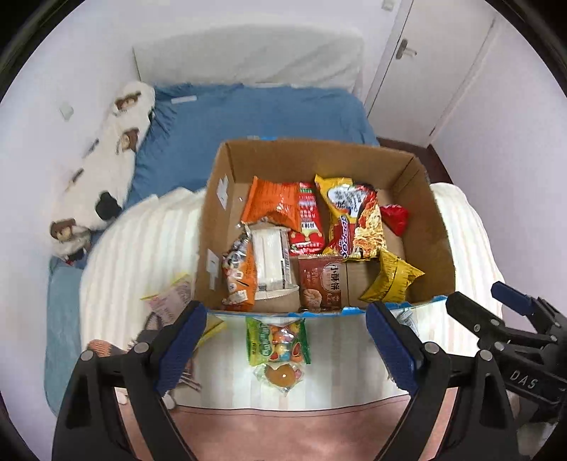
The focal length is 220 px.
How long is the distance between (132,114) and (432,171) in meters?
2.401

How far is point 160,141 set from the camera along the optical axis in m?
0.881

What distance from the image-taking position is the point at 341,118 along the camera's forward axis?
3.587 feet

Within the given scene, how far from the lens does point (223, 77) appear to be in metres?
1.089

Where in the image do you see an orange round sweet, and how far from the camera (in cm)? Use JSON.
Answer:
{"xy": [281, 376], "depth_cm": 27.6}

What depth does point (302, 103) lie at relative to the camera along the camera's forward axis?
1.114 m

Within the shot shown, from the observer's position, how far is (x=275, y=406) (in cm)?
25.7

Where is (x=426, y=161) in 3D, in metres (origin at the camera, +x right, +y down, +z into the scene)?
(1.398, -0.803, 1.730)

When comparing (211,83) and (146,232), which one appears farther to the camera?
(211,83)

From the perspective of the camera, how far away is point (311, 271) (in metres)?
0.309

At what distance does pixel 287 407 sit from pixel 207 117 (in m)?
1.244

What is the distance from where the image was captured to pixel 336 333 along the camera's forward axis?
1.007 ft

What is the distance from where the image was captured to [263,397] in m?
0.261

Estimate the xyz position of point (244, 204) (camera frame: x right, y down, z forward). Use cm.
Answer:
(-7.3, -6.5, 37.5)

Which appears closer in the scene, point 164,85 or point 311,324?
point 311,324

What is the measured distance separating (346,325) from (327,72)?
1.539m

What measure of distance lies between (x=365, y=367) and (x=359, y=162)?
0.339m

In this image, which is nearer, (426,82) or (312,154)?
(312,154)
